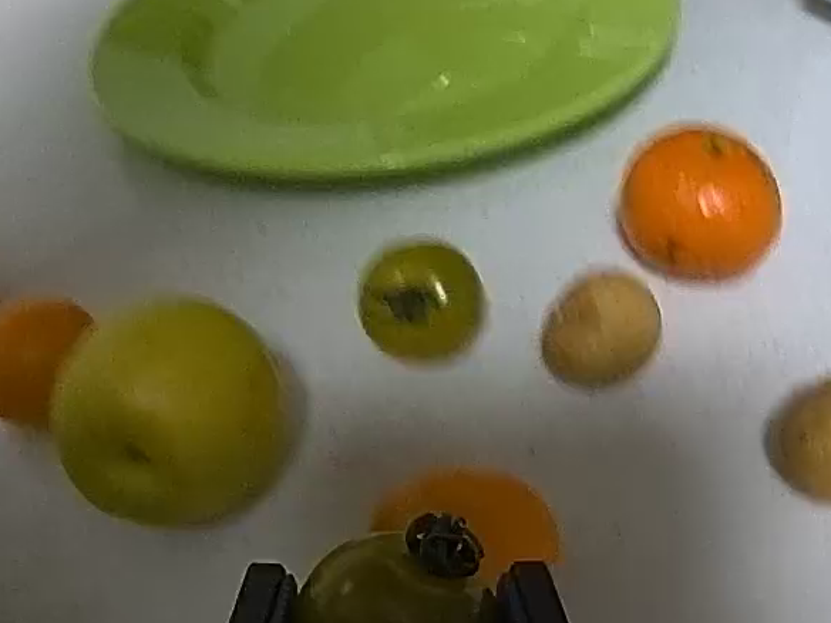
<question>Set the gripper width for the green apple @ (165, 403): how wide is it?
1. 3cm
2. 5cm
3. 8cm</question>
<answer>2</answer>
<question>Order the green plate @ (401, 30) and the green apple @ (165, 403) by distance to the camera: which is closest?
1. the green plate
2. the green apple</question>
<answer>2</answer>
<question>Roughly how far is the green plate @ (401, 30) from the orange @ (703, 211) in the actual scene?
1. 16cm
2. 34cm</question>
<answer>1</answer>
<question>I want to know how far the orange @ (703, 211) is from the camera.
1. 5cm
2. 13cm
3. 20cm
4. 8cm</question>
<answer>3</answer>
